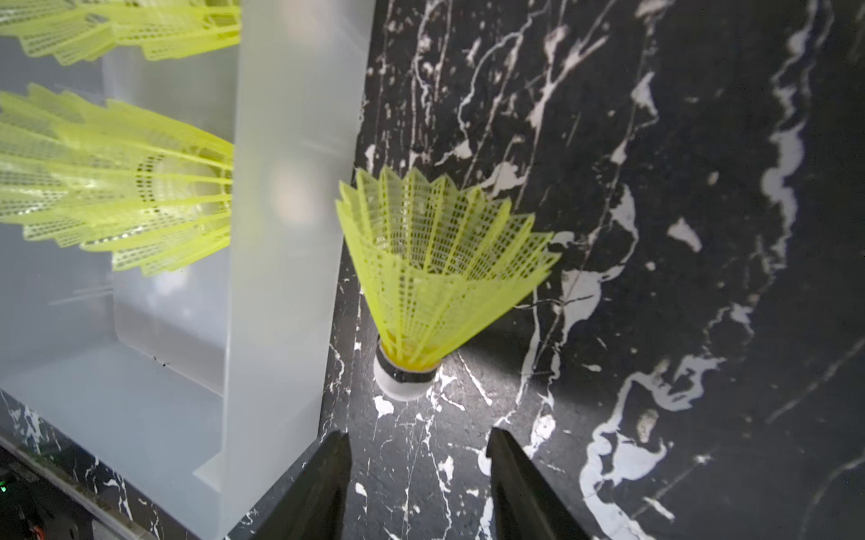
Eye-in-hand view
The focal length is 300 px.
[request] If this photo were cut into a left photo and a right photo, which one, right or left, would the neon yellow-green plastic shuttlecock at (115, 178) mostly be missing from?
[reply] right
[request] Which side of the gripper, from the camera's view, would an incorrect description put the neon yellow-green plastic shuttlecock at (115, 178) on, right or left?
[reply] right
